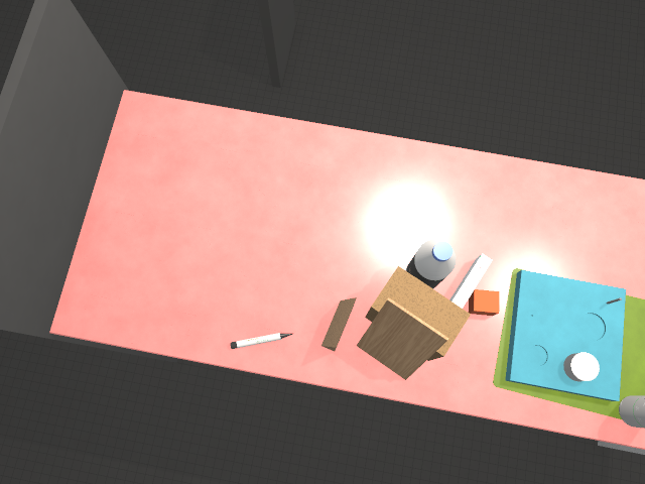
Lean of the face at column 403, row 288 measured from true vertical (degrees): 90
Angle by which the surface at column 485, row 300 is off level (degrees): 0
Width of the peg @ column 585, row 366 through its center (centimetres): 4.8
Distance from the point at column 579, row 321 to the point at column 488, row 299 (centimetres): 17.0
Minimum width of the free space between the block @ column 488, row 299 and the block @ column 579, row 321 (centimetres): 3.5
